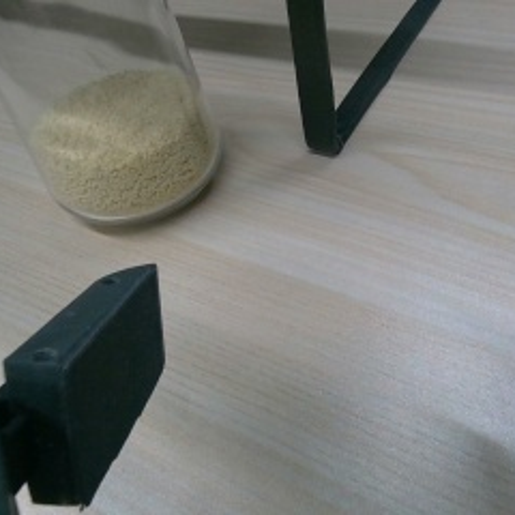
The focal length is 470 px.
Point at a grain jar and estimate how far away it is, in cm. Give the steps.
Location: (114, 129)
Opposite edges: (20, 128), (180, 42)
Span in the image = √((180 − 20)² + (128 − 42)²) = 182 px
True span ≈ 4.3 cm
Depth = focal length × true span / span in the image = 470 × 4.3 / 182 = 11.1 cm
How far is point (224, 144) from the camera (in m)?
0.153
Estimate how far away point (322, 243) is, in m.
0.119
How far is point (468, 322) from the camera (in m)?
0.098
